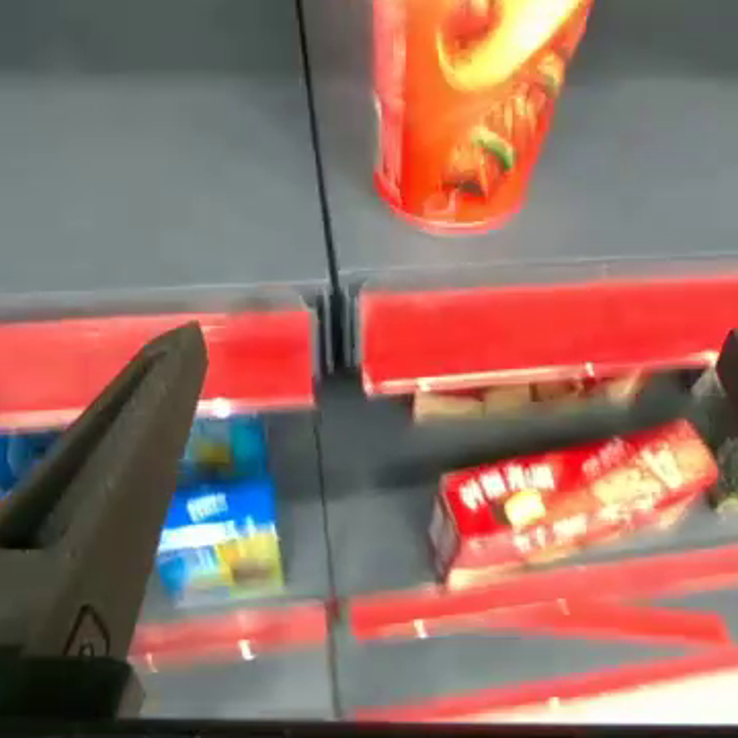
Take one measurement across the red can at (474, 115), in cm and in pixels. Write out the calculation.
Real size: about 6.6 cm
Endpoints: (378, 115), (552, 115)
Size in pixels = 552 - 378 = 174 px
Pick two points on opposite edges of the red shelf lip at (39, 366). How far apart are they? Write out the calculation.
Real size: about 3.9 cm
Endpoints: (37, 323), (43, 423)
Size in pixels = sqrt((43 - 37)^2 + (423 - 323)^2) = 100 px
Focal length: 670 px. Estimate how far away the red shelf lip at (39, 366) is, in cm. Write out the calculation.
Depth = focal length * real size / size in pixels = 670 * 3.9 / 100 = 26.1 cm
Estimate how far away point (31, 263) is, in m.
0.265
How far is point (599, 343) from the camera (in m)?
0.290
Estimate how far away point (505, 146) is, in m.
0.255
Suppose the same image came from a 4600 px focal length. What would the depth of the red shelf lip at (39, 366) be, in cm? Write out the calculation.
Depth = focal length * real size / size in pixels = 4600 * 3.9 / 100 = 179.4 cm
